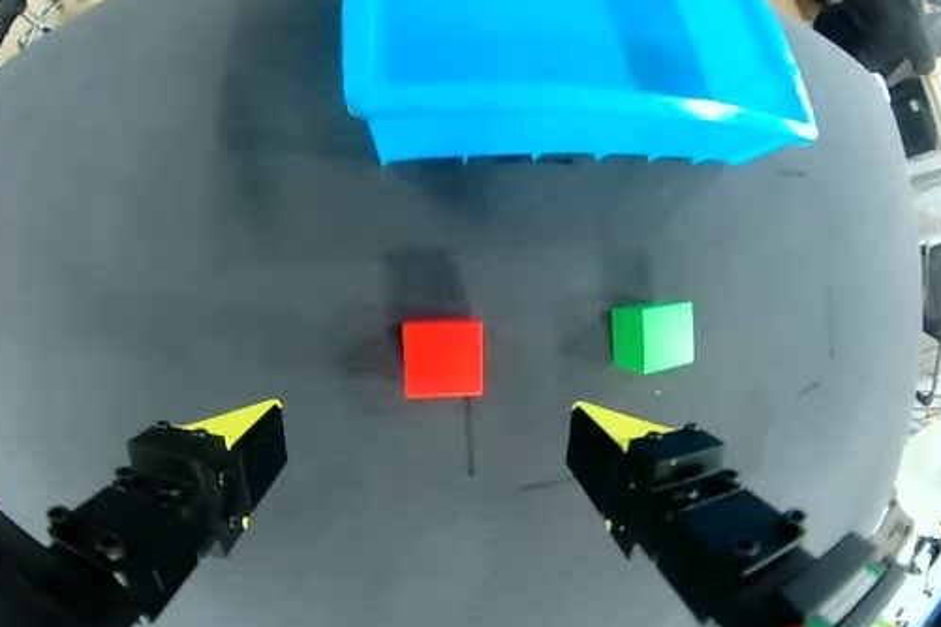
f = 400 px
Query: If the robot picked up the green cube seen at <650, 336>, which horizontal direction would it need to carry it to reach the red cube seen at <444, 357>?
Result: left
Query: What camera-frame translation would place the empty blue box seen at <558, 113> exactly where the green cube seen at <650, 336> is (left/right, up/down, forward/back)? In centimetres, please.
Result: right 5.1 centimeters, then down 8.1 centimeters, then forward 2.6 centimeters
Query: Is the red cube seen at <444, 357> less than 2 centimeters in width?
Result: no
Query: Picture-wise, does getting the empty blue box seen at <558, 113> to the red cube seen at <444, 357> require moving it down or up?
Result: down
